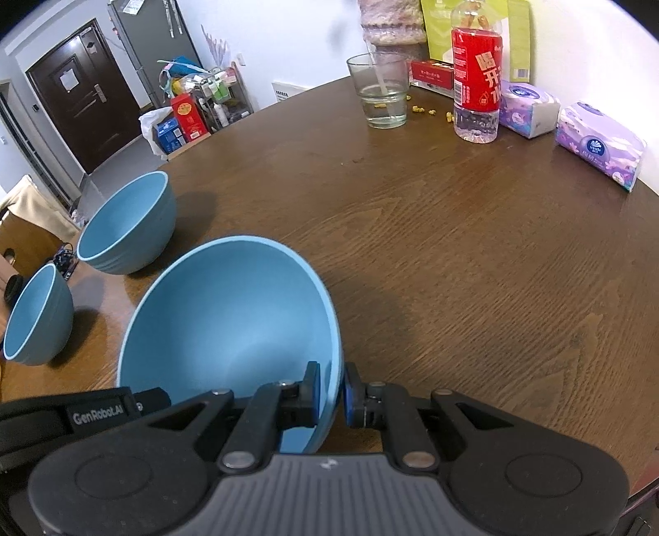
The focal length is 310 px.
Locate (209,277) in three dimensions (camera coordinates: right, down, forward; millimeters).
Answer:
(-76, -12, 180)

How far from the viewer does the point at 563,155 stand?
0.307m

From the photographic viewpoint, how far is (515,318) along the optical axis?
20.8cm

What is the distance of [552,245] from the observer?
0.235m

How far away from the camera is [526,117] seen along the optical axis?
307mm

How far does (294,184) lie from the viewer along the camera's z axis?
0.357 meters

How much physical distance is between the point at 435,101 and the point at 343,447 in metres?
0.541

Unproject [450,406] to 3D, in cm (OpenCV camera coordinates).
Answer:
(3.4, 3.1, 7.9)

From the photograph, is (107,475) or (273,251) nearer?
(107,475)

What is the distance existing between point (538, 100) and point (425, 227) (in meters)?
0.289

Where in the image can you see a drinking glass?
(380, 90)

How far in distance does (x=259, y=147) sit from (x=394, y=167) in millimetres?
233

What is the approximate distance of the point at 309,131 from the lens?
43.7cm

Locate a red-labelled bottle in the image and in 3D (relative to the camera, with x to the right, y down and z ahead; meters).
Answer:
[476,83], at (0.174, -0.256, 0.269)

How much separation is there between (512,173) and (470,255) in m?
0.154

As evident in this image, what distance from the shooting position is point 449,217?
0.909ft

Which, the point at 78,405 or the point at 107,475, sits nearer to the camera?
the point at 107,475

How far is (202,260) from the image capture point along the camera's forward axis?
0.567 feet

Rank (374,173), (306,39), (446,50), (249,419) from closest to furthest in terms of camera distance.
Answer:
(249,419), (374,173), (446,50), (306,39)
